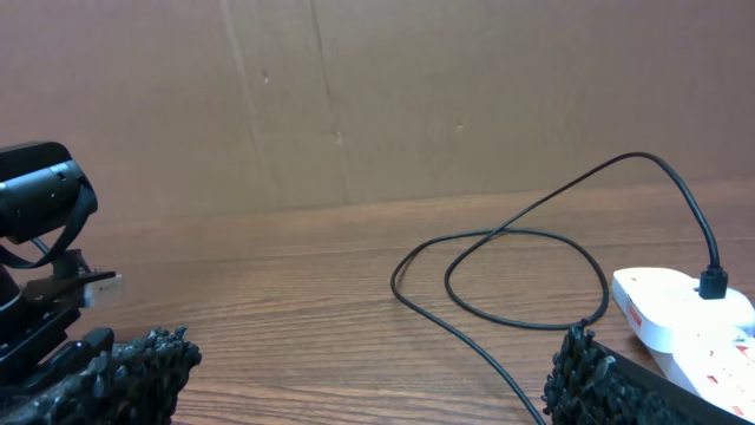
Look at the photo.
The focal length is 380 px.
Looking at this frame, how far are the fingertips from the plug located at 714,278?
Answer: 11.8 inches
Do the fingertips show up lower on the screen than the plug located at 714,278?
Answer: yes
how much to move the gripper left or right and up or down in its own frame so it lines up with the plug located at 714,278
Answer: 9.5 inches right / 3.3 inches down
